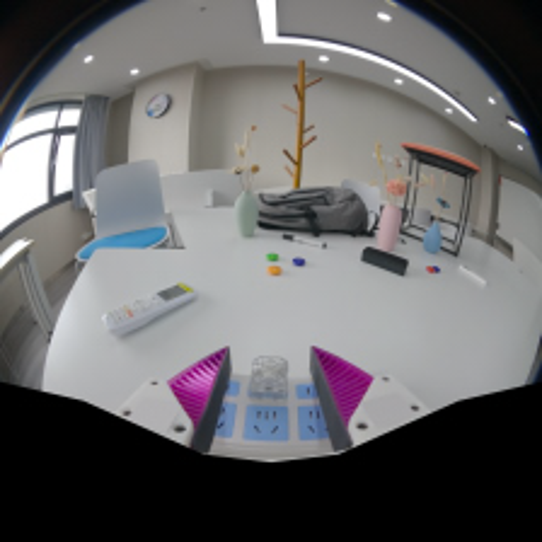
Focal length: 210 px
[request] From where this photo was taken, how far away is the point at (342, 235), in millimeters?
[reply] 765
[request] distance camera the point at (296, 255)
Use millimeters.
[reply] 561
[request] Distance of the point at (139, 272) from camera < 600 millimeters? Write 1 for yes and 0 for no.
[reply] 1
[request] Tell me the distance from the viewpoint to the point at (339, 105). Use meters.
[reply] 2.088
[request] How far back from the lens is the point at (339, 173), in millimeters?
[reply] 2553
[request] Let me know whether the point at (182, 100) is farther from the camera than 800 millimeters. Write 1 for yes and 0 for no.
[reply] 1
